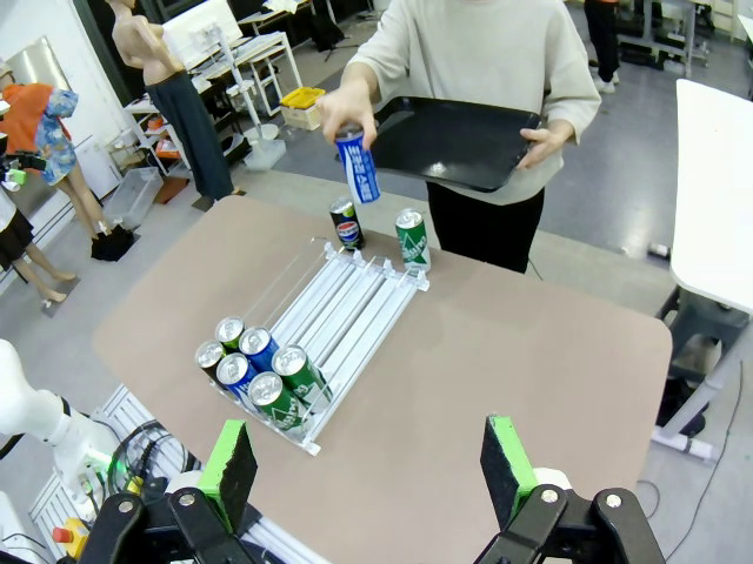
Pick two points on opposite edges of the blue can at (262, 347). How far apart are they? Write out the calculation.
Real size ≈ 4.8 cm
Endpoints: (248, 359), (273, 339)
Size in pixels = √((273 − 248)² + (359 − 339)²) = 32 px
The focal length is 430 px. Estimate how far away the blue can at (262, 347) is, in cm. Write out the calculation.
Distance from the camera = focal length × real size / size in pixels = 430 × 4.8 / 32 = 64.5 cm
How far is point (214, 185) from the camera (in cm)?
256.3
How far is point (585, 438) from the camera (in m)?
0.553
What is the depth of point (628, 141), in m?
2.419
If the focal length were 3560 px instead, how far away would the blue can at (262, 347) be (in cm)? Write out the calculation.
Distance from the camera = focal length × real size / size in pixels = 3560 × 4.8 / 32 = 534.0 cm
